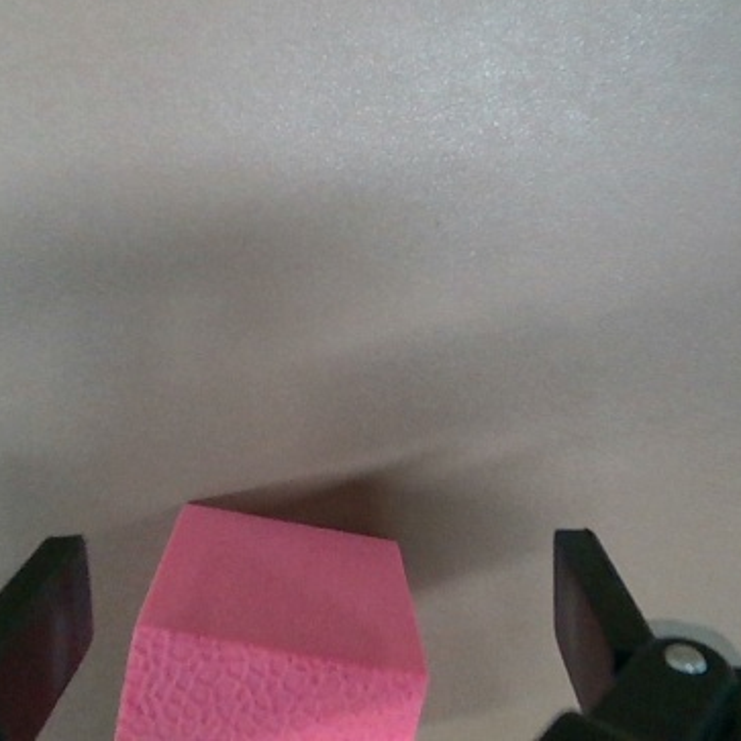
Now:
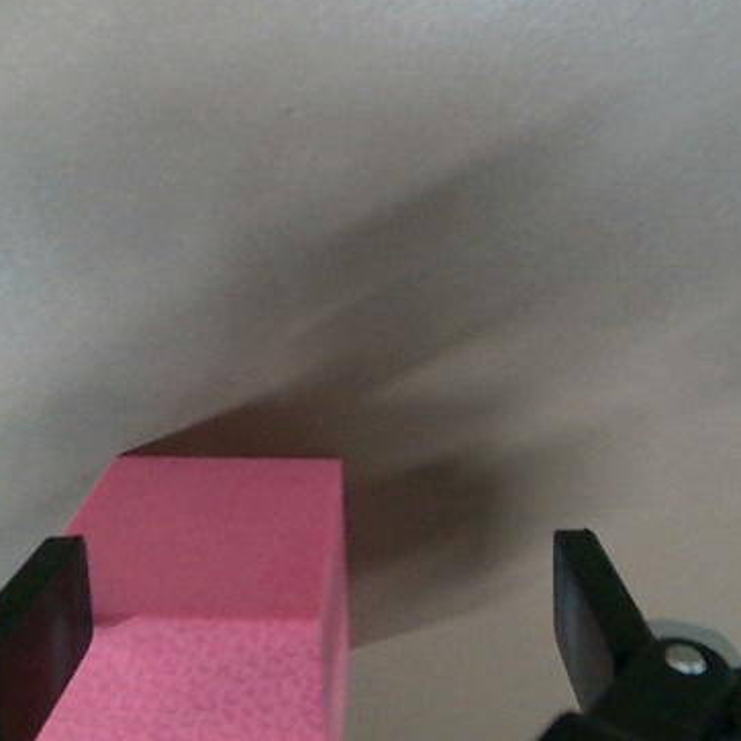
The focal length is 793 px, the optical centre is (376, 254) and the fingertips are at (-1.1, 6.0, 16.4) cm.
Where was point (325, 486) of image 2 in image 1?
[387, 560]
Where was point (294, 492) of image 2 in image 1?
[358, 560]
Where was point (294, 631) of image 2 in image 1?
[381, 678]
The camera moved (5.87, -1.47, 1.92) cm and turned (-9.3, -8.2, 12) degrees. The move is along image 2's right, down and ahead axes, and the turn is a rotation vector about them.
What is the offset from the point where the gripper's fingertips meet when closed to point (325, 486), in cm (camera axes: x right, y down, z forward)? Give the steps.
In image 1: (387, 560)
Lens distortion: small
With the camera's turn undone = (387, 560) rotated by (9.3, 8.2, -12) degrees = (547, 404)
Shift in x = 547 - 325 = 222 px
Pixels from centre = 547 - 376 = 171 px
Depth = (focal length * move right - pixels from centre * move ahead) / shift = (793 * 5.87 - 171 * 1.92) / 222 = (4654.91 - 328.32) / 222 = 4326.59 / 222 = 19.5 cm
Right of the camera = (x - centre x) * depth / focal length = (325 - 376) * 19.5 / 793 = -1.3 cm
Down from the camera = (y - centre y) * depth / focal length = (486 - 254) * 19.5 / 793 = 5.7 cm
From the fingertips = (right, down, depth) - fingertips = (-1.3, 5.7, 19.5) - (-1.1, 6.0, 16.4) = (-0.2, -0.3, 3.1) cm
Between the fingers? no
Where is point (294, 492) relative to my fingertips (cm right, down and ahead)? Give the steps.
In image 1: (358, 560)
Lens distortion: small
With the camera's turn undone = (358, 560) rotated by (9.3, 8.2, -12) degrees = (518, 409)
Shift in x = 518 - 294 = 224 px
Pixels from centre = 518 - 376 = 142 px
Depth = (focal length * move right - pixels from centre * move ahead) / shift = (793 * 5.87 - 142 * 1.92) / 224 = (4654.91 - 272.64) / 224 = 4382.27 / 224 = 19.6 cm
Right of the camera = (x - centre x) * depth / focal length = (294 - 376) * 19.6 / 793 = -2.0 cm
Down from the camera = (y - centre y) * depth / focal length = (492 - 254) * 19.6 / 793 = 5.9 cm
From the fingertips = (right, down, depth) - fingertips = (-2.0, 5.9, 19.6) - (-1.1, 6.0, 16.4) = (-0.9, -0.1, 3.2) cm
Between the fingers? no
